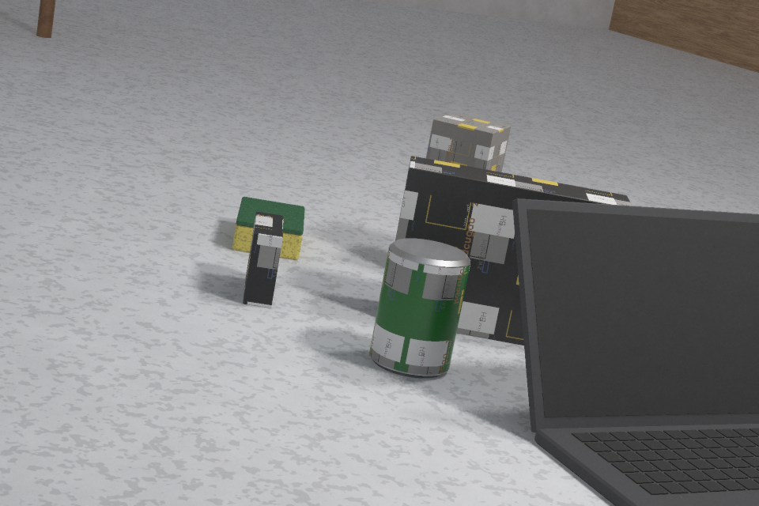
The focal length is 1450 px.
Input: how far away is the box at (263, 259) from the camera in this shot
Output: 5 feet
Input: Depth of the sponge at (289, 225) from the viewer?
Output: 5 feet
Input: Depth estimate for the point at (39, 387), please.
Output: 4 feet
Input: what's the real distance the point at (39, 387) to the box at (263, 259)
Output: 1 foot
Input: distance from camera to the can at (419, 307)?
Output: 4 feet
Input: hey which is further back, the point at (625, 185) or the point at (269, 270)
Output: the point at (625, 185)
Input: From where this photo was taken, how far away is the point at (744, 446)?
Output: 4 feet
